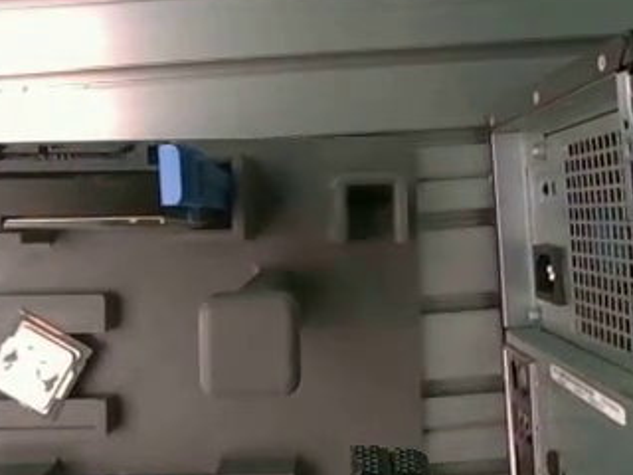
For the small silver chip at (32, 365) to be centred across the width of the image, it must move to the right.
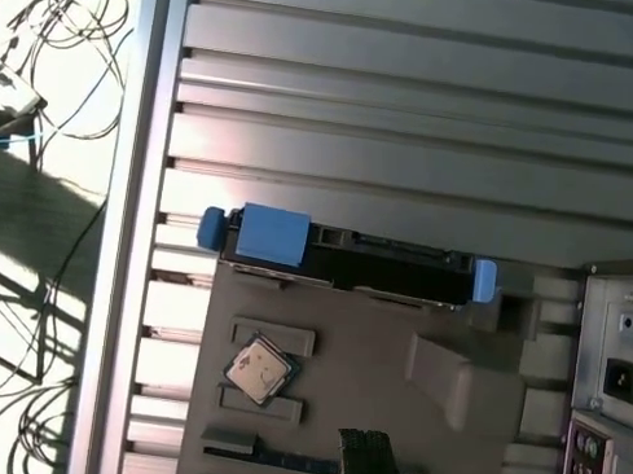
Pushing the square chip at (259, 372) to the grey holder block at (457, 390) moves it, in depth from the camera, closer
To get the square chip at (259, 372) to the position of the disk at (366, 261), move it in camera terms 0.060 m right, 0.073 m up and 0.132 m back.
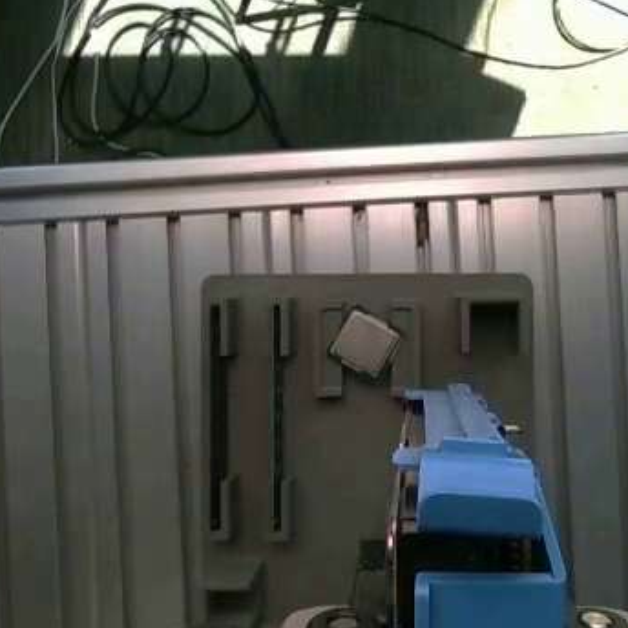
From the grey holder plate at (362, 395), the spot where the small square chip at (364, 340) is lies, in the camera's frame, 0.002 m right, 0.034 m up and 0.008 m back.
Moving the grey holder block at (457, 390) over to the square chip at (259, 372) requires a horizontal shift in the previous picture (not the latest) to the left.
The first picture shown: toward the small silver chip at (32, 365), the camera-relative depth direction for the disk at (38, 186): farther
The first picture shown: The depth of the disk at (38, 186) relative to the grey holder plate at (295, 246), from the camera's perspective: closer.
